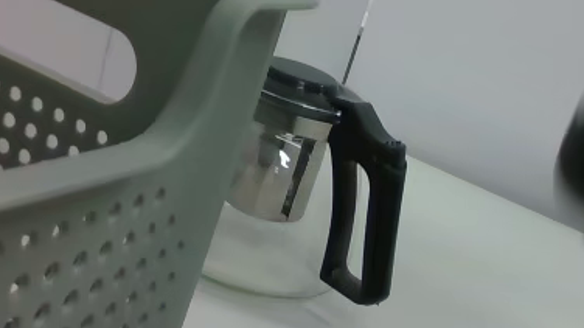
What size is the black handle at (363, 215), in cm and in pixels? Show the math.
Actual size ≈ 10.8 cm
Edge pixels: (358, 303), (370, 105)
Size in pixels = √((370 − 358)² + (303 − 105)²) = 198 px
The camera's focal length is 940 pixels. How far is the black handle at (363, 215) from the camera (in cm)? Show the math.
Depth = focal length × actual size ÷ size in pixels = 940 × 10.8 ÷ 198 = 51.3 cm
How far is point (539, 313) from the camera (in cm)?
64.4
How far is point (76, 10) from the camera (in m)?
0.33
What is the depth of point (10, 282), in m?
0.19
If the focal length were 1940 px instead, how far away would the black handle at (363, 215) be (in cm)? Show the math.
Depth = focal length × actual size ÷ size in pixels = 1940 × 10.8 ÷ 198 = 105.8 cm
